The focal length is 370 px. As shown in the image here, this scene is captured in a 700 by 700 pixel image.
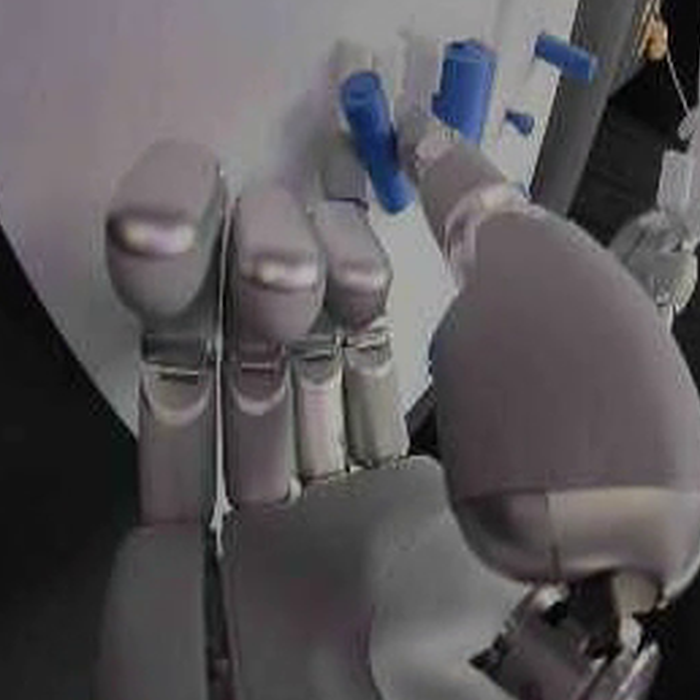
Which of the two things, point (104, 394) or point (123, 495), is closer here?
point (104, 394)

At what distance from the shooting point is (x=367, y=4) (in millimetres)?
104

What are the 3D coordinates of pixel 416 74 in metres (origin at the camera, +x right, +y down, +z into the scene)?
(0.028, -0.097, 0.139)

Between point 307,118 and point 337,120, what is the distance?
0.015 m

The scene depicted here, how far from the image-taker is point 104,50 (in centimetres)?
6.4

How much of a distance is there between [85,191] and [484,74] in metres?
0.141

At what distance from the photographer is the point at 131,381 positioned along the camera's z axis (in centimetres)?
12.2

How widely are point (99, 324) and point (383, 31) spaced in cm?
13.0

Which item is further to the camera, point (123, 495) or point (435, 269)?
point (435, 269)

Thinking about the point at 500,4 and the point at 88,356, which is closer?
the point at 88,356

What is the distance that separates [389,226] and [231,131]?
0.105 metres

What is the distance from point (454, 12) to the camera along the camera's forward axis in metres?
0.131

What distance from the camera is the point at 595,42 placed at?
0.993ft

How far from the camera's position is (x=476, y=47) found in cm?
12.1

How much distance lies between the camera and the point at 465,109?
128 mm

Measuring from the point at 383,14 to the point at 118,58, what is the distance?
0.094 m

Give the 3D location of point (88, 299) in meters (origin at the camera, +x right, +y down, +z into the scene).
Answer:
(-0.079, -0.008, 0.095)

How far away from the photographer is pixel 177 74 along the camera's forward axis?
80 millimetres

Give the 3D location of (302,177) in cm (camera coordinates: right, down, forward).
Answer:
(-1.9, -5.1, 13.0)

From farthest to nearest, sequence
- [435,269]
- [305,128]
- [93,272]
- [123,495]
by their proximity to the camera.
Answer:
1. [435,269]
2. [123,495]
3. [305,128]
4. [93,272]

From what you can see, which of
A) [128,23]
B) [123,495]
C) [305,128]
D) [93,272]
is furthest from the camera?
[123,495]

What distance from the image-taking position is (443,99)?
0.419 ft

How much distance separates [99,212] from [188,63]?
0.133ft
